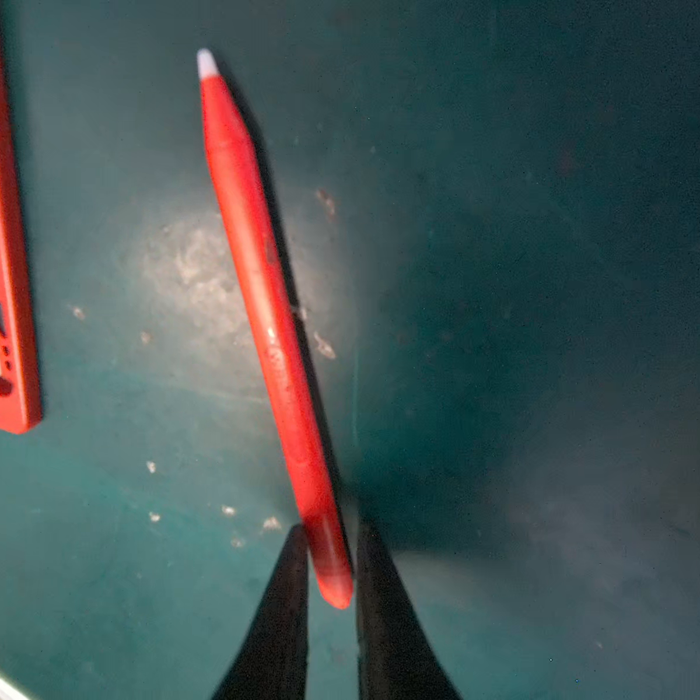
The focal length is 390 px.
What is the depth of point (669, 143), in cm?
5.8
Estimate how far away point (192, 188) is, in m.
0.075
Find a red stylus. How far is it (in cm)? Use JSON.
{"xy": [232, 158], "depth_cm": 6.6}
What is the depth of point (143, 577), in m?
0.117
